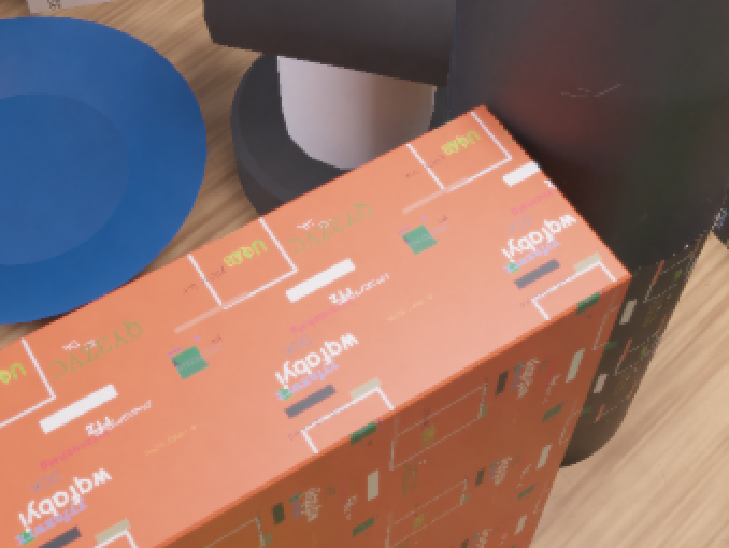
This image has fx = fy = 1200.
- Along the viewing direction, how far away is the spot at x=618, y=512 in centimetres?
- 47.0 cm, roughly.
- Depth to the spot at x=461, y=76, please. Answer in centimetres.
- 32.0 cm or so.
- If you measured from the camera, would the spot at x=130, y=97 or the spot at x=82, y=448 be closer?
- That would be the spot at x=82, y=448.
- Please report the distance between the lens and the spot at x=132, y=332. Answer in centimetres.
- 27.5 cm from the camera.
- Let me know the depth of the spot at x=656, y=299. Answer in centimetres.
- About 37.2 cm from the camera.
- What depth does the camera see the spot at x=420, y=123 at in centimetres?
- That's 50.7 cm.
